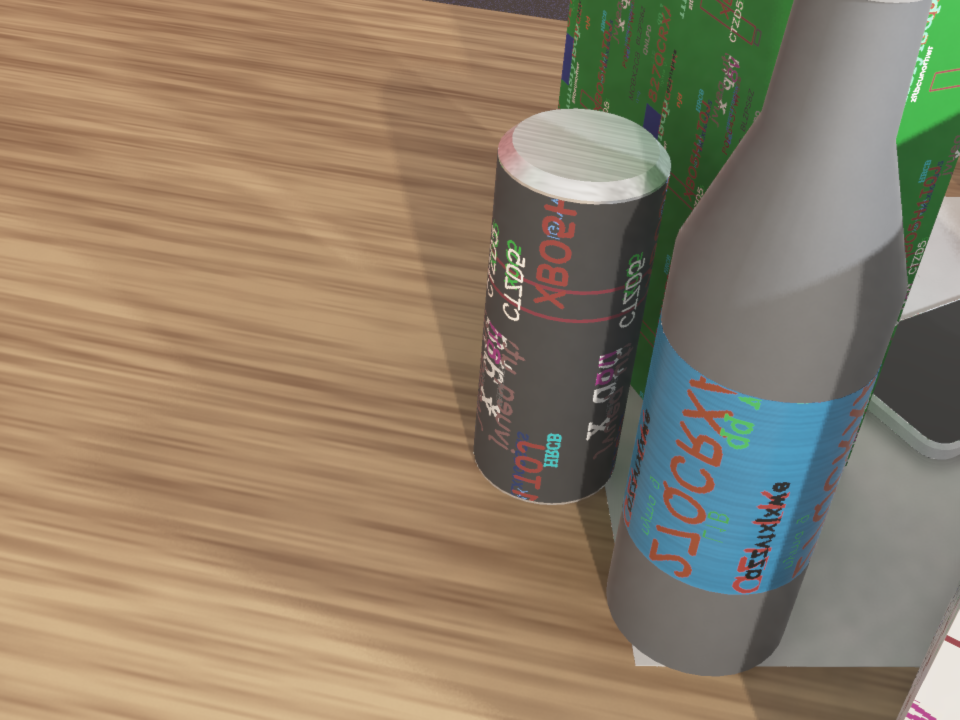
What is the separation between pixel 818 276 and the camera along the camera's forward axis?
0.914 feet

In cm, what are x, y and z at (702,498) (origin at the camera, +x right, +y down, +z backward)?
(6.2, 3.8, -32.6)

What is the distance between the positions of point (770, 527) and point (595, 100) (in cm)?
19.6

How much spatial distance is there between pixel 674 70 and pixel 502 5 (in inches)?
98.06

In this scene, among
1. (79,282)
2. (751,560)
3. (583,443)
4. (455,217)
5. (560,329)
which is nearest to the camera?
(751,560)

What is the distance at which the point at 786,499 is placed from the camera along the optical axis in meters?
0.321

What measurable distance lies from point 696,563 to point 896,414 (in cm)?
16.3

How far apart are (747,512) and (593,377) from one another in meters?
0.079

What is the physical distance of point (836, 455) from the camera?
1.044 ft

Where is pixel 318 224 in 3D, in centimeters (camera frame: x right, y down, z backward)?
(-7.6, -6.4, -55.6)

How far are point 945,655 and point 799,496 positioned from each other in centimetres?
7.5

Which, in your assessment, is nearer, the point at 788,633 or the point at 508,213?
the point at 508,213

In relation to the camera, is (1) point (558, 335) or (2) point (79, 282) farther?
(2) point (79, 282)

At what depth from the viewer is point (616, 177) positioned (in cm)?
34.2

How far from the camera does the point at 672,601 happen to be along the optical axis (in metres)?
0.354

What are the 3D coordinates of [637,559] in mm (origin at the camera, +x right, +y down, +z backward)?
(48, 61, -359)

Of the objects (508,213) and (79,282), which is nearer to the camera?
(508,213)

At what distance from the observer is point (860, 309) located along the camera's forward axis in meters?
0.284

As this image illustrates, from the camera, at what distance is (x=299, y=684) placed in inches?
14.14

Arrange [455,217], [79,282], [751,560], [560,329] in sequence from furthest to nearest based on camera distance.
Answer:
[455,217], [79,282], [560,329], [751,560]

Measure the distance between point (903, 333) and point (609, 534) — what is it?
0.584 ft

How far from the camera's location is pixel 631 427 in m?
0.459

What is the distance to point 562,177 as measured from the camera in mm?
340
